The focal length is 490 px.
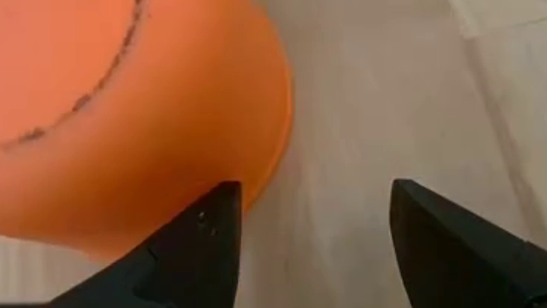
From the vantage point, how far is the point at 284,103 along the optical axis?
0.397ft

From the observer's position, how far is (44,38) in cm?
8.4

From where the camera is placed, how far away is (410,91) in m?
0.121

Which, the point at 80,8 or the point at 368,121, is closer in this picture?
the point at 80,8

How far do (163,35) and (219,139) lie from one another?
25mm

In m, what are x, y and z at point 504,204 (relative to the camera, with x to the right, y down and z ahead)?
(0.052, 0.011, 0.110)

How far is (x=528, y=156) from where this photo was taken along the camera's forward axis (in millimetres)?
111

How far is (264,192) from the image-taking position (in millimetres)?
123

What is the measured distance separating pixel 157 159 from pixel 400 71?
6.7 cm

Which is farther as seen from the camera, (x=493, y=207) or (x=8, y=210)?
(x=493, y=207)

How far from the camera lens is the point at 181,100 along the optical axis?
0.280ft

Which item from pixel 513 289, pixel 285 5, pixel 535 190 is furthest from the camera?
pixel 285 5

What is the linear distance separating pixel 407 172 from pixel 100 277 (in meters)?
0.075

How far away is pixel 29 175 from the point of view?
0.081 meters

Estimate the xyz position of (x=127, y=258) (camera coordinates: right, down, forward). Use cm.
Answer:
(-2.1, 1.5, 7.1)

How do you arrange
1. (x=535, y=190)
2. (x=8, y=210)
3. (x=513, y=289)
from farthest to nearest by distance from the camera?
(x=535, y=190)
(x=8, y=210)
(x=513, y=289)

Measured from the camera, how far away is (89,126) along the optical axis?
0.080m

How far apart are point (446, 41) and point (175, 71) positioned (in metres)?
0.074

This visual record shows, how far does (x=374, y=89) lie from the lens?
0.124 metres

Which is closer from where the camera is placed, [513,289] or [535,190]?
[513,289]

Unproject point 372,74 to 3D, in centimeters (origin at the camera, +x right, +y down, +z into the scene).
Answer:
(2.6, -2.0, 12.5)

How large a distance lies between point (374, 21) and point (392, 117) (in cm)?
2.7
